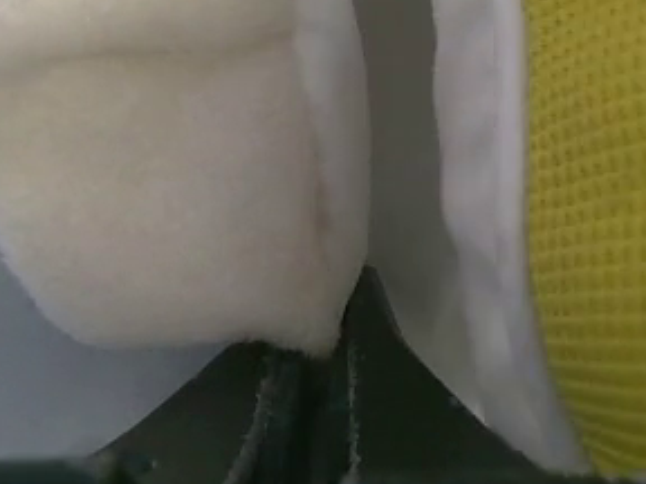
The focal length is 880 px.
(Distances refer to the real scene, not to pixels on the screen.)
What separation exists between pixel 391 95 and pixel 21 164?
6.7 centimetres

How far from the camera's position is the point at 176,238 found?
0.11 m

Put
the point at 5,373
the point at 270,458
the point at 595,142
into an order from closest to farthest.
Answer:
the point at 270,458, the point at 595,142, the point at 5,373

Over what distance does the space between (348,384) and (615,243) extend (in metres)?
0.03

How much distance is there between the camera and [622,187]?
96 mm

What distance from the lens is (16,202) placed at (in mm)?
111

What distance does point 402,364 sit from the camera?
0.333ft

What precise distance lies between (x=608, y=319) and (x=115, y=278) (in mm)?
61

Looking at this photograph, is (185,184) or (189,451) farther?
(185,184)

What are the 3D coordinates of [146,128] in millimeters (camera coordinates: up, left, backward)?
(14, 22, -111)

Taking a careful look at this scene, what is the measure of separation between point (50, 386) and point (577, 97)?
0.09 m

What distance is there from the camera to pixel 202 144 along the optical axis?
11.2 centimetres

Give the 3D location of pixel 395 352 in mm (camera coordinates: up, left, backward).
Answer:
(-13, -9, -105)

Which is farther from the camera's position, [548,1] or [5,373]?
[5,373]

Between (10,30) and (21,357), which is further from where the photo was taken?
(21,357)

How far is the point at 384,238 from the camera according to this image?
0.16 m

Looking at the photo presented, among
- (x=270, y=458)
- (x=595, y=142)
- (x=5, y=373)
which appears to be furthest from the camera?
(x=5, y=373)

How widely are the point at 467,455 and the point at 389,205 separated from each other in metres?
0.12

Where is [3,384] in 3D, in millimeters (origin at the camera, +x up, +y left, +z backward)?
(-21, 47, -137)

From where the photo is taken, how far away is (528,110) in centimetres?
10.6

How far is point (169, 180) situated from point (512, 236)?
4.4 cm

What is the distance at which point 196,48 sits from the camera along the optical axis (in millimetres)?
109

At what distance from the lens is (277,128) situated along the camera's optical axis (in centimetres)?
11.4
